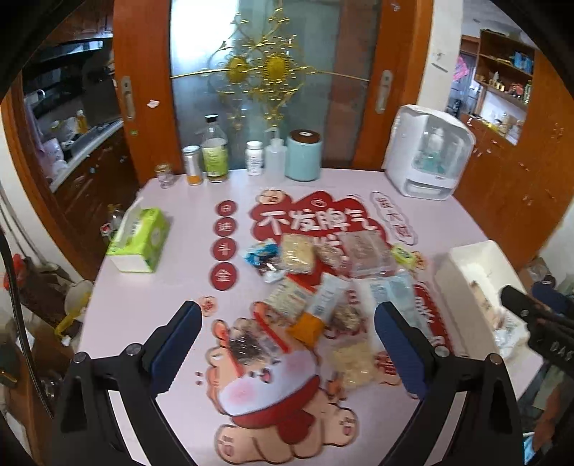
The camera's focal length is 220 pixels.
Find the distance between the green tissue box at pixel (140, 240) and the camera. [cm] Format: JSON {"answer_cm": 34.7}
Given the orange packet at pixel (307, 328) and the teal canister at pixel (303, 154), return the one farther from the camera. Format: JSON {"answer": "teal canister"}
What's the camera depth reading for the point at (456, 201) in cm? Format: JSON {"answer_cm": 65.6}
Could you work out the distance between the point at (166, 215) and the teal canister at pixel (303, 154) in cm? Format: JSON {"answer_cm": 39.0}
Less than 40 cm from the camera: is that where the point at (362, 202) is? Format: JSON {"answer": false}
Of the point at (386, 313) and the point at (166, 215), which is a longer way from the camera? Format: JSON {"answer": "point at (166, 215)"}
